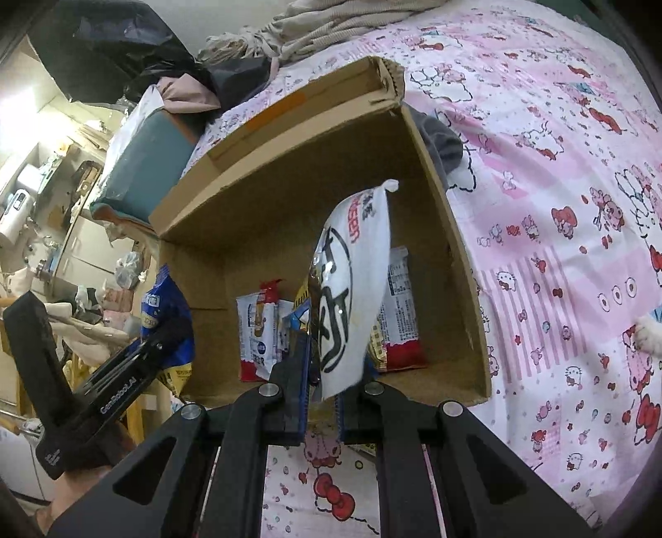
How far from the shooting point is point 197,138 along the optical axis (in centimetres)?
75.1

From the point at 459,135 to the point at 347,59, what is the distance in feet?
1.35

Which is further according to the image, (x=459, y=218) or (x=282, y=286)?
(x=282, y=286)

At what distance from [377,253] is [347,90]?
0.970 feet

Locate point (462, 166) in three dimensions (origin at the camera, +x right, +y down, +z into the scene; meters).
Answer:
(0.152, -0.116, 0.225)

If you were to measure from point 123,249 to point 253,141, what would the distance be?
2601 millimetres

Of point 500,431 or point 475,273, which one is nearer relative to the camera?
point 500,431

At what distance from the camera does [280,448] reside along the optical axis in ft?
0.77

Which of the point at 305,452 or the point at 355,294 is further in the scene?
the point at 305,452

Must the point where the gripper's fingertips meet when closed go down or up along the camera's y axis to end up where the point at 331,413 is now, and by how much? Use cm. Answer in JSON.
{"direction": "down", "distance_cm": 5.3}

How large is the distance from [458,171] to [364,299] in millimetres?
236

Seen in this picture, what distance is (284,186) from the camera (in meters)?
0.21

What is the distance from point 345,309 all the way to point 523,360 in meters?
0.18

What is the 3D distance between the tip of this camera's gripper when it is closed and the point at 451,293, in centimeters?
12.6

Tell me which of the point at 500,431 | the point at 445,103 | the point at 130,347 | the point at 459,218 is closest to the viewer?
the point at 500,431

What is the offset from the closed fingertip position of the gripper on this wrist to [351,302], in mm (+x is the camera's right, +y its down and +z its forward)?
(8, -28, -52)

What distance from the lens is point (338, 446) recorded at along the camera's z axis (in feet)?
0.69

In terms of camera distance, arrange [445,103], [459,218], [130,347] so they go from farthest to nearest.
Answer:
1. [445,103]
2. [459,218]
3. [130,347]

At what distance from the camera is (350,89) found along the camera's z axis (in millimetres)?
259

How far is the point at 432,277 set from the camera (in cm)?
20.4

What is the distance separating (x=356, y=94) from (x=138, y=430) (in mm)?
1737

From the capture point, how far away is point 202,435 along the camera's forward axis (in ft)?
0.20

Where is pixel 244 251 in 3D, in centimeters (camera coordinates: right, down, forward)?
(-9.8, -3.0, 31.6)

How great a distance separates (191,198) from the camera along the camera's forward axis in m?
0.31

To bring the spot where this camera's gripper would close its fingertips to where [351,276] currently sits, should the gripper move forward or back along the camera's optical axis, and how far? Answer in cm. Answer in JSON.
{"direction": "back", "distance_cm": 5.0}

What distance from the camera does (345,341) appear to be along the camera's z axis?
76 millimetres

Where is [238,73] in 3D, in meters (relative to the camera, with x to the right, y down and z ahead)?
(-0.271, -0.668, 0.612)
